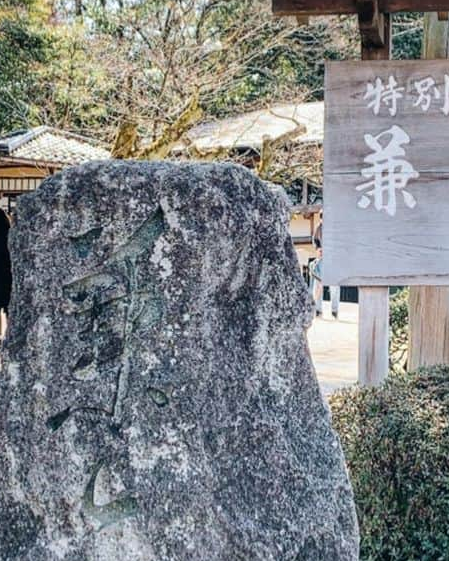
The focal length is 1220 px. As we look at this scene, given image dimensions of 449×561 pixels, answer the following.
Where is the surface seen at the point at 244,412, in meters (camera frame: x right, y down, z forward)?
(0.04, 0.28, 2.55)

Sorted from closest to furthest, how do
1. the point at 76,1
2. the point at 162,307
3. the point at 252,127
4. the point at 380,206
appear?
the point at 162,307
the point at 380,206
the point at 252,127
the point at 76,1

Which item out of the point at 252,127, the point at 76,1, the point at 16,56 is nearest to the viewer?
the point at 252,127

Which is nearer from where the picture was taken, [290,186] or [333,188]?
[333,188]

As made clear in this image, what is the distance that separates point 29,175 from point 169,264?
2505 cm

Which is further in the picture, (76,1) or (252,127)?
(76,1)

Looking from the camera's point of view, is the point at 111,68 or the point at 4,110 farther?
the point at 4,110

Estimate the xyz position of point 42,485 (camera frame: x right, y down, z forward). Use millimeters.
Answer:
(-378, 425, 2547)

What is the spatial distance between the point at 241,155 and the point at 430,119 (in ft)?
51.1

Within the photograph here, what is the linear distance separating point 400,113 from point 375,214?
53 centimetres

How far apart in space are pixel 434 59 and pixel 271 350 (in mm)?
3806

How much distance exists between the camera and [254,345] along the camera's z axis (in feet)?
8.55

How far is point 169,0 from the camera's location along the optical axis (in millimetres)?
17306

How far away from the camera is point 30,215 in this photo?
2.67 metres

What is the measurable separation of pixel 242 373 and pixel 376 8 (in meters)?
3.98

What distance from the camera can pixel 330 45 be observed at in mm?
19253

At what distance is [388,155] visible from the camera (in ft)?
20.1

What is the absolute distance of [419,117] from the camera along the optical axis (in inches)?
240

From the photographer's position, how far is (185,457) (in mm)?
2503

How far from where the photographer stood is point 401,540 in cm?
448

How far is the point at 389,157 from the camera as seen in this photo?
6.11 metres

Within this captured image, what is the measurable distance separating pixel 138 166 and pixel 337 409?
8.98ft

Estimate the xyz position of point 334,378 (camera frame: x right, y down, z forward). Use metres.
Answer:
(1.25, 1.11, 13.80)
